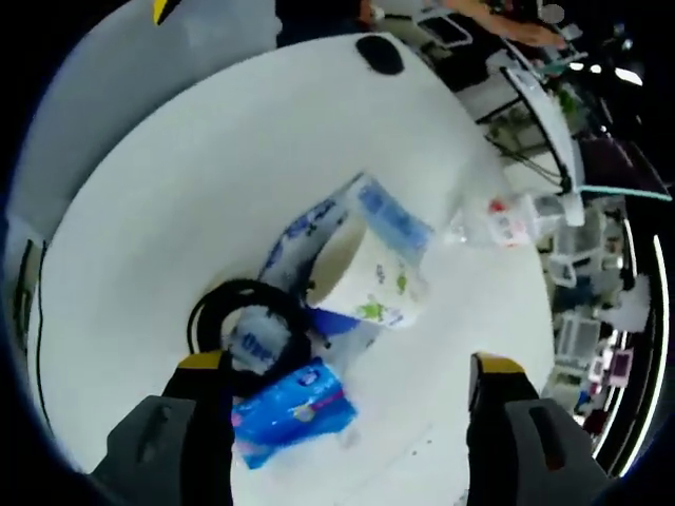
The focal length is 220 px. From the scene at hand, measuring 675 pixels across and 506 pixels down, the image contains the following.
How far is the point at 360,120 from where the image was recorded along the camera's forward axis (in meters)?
0.236

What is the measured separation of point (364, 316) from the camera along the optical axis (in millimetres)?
156

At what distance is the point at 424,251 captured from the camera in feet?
0.774

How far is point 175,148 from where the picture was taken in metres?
0.158

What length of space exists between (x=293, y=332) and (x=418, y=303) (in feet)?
0.347

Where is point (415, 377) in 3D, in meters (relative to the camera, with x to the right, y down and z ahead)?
(0.086, 0.155, 0.248)

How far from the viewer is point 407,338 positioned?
0.245m

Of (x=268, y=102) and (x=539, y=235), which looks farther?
(x=268, y=102)

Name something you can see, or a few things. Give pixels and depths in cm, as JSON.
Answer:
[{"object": "cup", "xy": [368, 278], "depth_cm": 14.0}, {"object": "coil", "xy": [237, 311], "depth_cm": 17.1}, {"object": "bag", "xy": [315, 227], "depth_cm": 20.5}, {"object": "bottle", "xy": [496, 221], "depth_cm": 20.4}, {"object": "pack", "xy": [290, 406], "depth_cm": 15.7}]

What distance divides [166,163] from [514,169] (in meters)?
2.017

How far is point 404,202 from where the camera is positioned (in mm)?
250

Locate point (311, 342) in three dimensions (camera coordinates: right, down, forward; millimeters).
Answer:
(-30, 71, 175)

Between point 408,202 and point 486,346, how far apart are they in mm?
279

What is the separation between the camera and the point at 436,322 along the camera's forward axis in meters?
0.262

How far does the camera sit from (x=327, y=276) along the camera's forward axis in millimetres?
166

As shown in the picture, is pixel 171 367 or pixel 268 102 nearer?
pixel 171 367

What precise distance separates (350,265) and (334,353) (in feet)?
0.361

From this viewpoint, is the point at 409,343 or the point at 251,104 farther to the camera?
the point at 409,343
